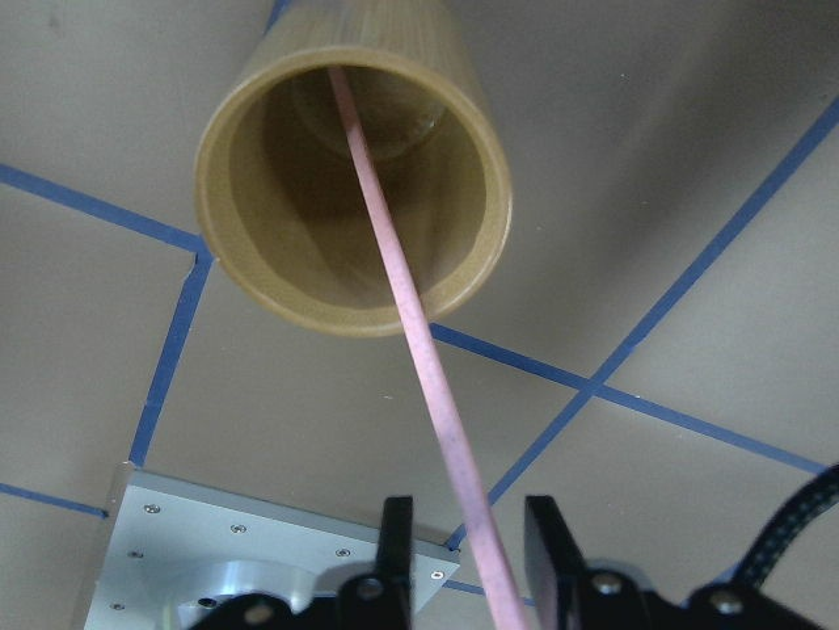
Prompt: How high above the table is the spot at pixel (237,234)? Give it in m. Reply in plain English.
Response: Its height is 0.119 m.

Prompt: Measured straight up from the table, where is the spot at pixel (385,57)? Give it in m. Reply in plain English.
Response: Its height is 0.122 m.

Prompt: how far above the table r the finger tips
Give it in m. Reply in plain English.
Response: The drop is 0.175 m.

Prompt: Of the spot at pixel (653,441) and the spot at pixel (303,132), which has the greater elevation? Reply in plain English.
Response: The spot at pixel (303,132) is higher.

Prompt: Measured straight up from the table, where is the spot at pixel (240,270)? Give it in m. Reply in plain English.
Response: It's 0.124 m up.

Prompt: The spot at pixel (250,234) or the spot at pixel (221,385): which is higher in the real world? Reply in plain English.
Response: The spot at pixel (250,234) is higher.

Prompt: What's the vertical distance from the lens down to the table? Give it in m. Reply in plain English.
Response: It's 0.267 m up.

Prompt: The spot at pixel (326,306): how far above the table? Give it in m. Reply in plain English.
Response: Its height is 0.120 m.

